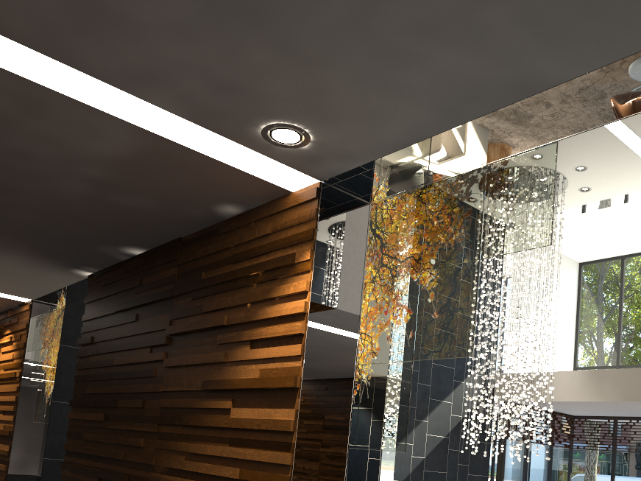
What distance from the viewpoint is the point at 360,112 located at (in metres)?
2.37

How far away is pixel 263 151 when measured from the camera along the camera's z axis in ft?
8.97

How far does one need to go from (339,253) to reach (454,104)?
36.0 inches

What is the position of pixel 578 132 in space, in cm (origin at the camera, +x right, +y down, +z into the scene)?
(90, -36, 234)

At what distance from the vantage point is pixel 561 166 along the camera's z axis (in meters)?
9.36

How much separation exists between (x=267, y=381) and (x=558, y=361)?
34.8 feet

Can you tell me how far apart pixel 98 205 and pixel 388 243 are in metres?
1.83

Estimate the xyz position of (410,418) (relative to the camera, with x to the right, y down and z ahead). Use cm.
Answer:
(134, 262, 916)

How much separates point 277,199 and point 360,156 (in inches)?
24.9

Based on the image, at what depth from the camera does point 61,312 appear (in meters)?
6.33

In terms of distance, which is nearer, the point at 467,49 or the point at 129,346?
the point at 467,49

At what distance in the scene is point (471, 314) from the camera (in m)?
3.61

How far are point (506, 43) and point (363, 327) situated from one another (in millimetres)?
2596

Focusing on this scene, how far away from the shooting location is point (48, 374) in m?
6.10

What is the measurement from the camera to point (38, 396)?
599 centimetres

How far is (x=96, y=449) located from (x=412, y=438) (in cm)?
599

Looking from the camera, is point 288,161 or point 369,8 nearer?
point 369,8

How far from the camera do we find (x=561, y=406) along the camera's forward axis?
10672 mm

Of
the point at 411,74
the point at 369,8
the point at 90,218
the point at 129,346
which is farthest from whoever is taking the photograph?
the point at 129,346

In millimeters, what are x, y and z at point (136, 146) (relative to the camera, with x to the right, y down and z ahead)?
(-765, -373, 2823)

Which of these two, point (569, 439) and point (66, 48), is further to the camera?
point (569, 439)

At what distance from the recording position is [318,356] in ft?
8.99

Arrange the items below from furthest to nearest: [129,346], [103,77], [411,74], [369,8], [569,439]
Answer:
1. [569,439]
2. [129,346]
3. [103,77]
4. [411,74]
5. [369,8]
